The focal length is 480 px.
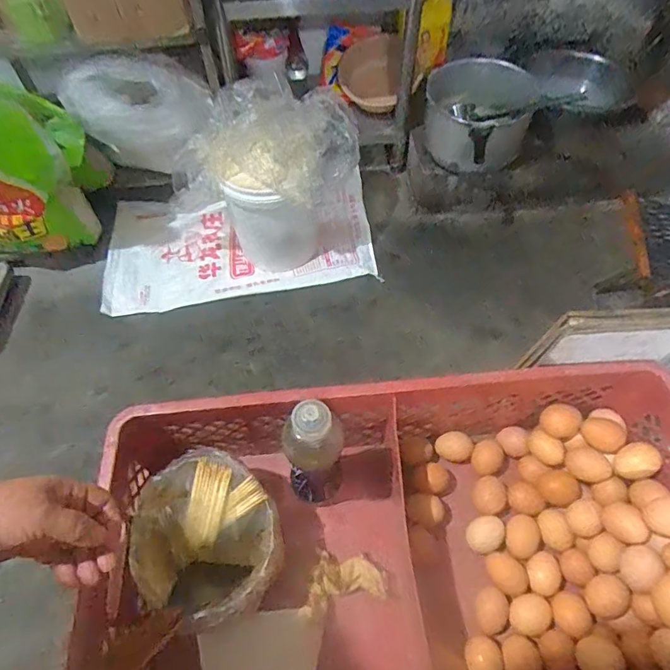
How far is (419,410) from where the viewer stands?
2.002 ft

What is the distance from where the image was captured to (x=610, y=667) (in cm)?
50.7

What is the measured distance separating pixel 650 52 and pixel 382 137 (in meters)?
1.230

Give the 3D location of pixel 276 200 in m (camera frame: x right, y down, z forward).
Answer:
(-0.164, -0.376, 1.361)

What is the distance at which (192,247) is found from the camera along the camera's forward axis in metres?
1.658

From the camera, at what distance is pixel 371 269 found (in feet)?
5.264

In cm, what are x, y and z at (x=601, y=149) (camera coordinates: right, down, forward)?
(88.5, -61.7, 161.0)

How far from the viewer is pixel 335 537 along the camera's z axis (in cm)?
64.2

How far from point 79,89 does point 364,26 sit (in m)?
1.043

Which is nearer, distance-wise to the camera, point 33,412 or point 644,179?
point 33,412

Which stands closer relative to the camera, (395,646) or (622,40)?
(395,646)

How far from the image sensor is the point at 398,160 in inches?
75.70

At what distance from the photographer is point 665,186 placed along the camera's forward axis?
1585 millimetres

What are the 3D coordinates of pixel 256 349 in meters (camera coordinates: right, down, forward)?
(-0.247, 0.045, 1.525)

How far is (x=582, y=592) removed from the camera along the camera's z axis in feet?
1.897

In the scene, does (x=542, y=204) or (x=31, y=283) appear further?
(x=542, y=204)

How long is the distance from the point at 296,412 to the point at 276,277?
113.8 cm

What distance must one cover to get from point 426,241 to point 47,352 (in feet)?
4.068

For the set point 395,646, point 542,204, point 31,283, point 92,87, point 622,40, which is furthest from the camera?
point 622,40

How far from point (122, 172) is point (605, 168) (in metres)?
1.651

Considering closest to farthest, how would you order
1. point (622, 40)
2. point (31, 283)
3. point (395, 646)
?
point (395, 646)
point (31, 283)
point (622, 40)

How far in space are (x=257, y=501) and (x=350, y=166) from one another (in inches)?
46.46

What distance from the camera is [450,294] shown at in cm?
162.2
